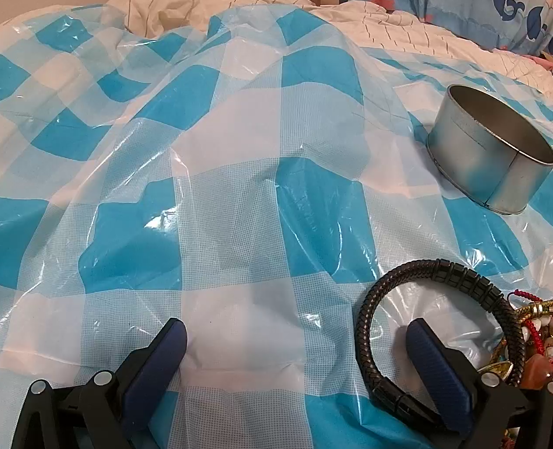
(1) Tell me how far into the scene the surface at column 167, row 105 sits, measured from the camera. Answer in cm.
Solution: I'd say 15.2 cm.
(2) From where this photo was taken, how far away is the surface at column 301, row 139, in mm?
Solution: Maybe 126 mm.
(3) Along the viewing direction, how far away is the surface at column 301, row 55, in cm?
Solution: The surface at column 301, row 55 sits about 16.4 cm away.
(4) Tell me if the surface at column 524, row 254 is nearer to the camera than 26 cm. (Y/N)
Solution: Y
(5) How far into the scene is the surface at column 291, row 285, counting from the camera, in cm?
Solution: The camera is 10.9 cm from the surface at column 291, row 285.
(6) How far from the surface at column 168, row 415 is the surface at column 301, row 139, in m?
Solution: I'd say 0.132 m.
